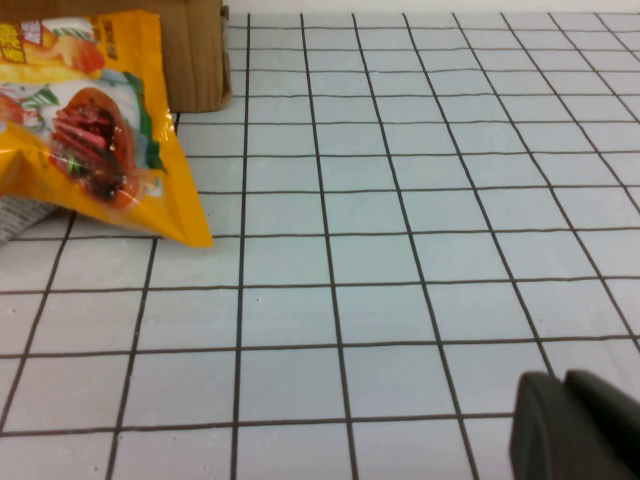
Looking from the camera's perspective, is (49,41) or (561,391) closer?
(561,391)

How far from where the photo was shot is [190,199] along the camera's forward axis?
306mm

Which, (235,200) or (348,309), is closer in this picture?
(348,309)

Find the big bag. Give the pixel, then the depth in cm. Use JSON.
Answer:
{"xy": [100, 130], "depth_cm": 30.2}

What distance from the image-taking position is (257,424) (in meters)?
0.258

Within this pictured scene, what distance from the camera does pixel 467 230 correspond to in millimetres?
355

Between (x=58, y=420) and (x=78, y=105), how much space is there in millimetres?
150

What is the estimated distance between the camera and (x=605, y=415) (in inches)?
3.77

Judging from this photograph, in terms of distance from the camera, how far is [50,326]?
0.954 feet

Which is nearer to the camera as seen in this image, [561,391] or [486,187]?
[561,391]

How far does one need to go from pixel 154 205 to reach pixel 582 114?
1.091 feet

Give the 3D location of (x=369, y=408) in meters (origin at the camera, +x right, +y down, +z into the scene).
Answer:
(0.022, 0.068, 0.267)

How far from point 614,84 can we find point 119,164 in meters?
0.399

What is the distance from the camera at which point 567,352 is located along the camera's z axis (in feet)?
0.965

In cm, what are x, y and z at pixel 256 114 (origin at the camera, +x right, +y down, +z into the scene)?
(-4.4, -10.0, 43.6)

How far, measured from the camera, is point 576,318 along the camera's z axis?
31.0cm

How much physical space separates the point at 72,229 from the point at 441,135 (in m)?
0.249

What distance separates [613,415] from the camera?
96mm
